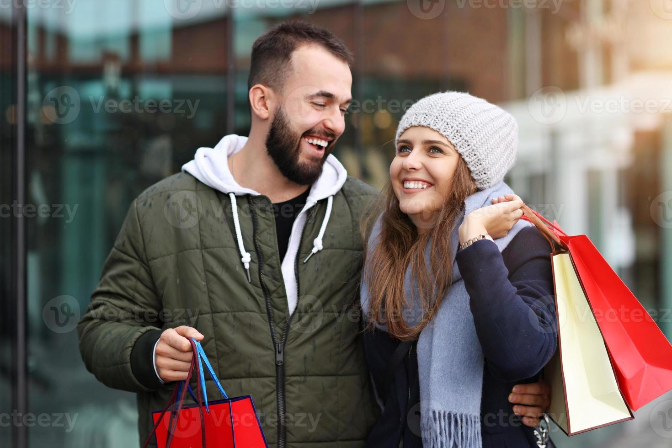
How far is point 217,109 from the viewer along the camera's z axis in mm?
4918

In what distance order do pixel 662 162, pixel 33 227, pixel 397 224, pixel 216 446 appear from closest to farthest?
pixel 216 446 → pixel 397 224 → pixel 33 227 → pixel 662 162

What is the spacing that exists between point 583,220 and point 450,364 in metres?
7.87

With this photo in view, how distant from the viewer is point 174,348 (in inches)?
92.3

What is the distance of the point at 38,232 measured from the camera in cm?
436

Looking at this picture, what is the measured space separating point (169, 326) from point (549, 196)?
283 inches

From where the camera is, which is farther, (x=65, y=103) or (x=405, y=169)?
(x=65, y=103)

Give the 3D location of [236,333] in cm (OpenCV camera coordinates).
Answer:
(-37, 41, 258)

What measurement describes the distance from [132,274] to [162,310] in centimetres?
18

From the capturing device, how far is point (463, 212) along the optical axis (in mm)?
2350

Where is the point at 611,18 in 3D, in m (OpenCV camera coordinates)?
(3.55, -2.64, 8.88)

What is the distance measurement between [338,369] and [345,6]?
3.98 m

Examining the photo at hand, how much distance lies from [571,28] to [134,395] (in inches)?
282

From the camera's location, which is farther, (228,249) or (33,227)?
(33,227)

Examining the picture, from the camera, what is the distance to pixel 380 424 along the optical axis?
250 centimetres

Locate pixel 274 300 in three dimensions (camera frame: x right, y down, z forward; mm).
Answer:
(-231, 288, 2607)

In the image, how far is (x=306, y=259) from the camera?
2.69 meters

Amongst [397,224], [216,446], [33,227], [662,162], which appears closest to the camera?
[216,446]

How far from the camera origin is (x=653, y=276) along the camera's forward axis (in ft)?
28.9

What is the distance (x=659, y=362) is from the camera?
2.19 meters

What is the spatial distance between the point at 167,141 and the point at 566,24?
20.2ft

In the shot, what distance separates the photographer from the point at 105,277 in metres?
2.73

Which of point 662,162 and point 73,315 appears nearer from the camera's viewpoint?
point 73,315
